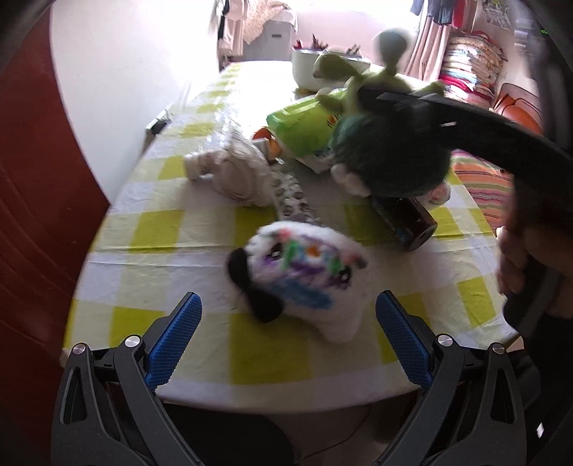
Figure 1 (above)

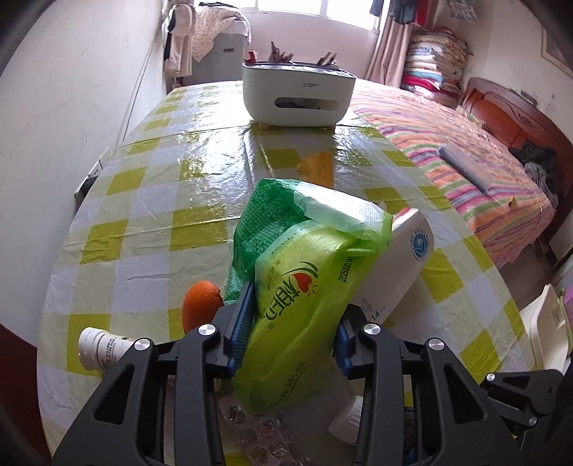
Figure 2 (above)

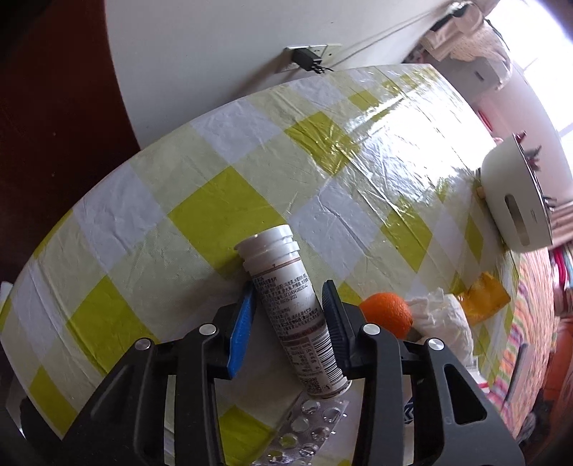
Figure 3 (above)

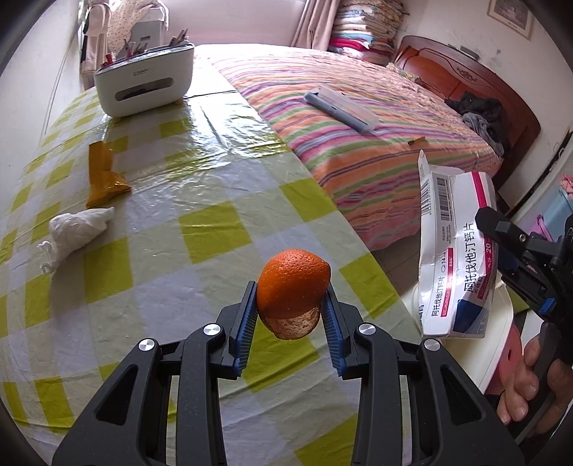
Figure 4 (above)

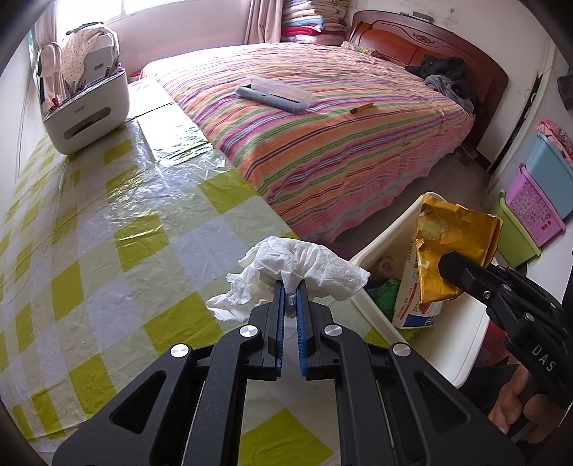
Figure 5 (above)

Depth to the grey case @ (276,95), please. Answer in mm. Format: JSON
{"estimate_mm": 357}
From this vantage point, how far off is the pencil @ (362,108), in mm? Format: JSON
{"estimate_mm": 396}
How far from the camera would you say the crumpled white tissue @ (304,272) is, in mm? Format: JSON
{"estimate_mm": 119}
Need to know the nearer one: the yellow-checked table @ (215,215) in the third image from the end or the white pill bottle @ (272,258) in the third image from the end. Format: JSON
{"estimate": "white pill bottle"}
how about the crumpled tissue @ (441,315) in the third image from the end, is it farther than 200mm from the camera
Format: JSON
{"estimate": false}
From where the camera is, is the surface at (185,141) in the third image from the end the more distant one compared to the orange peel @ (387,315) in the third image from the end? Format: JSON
{"estimate": true}
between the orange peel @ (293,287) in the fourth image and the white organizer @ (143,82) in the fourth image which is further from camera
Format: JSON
{"estimate": "white organizer"}
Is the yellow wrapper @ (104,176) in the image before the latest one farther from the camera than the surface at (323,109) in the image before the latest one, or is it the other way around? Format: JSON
{"estimate": "surface at (323,109) in the image before the latest one"}
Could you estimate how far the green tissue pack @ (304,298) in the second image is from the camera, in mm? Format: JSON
{"estimate_mm": 87}
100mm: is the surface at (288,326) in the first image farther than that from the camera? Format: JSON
{"estimate": true}
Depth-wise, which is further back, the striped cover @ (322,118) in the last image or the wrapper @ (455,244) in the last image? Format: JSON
{"estimate": "striped cover"}
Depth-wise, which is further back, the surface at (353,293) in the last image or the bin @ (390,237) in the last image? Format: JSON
{"estimate": "bin @ (390,237) in the last image"}
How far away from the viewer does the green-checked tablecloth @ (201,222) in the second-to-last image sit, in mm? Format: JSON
{"estimate_mm": 195}
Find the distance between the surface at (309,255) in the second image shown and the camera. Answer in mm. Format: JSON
{"estimate_mm": 94}
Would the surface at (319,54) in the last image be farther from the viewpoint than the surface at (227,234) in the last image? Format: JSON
{"estimate": true}
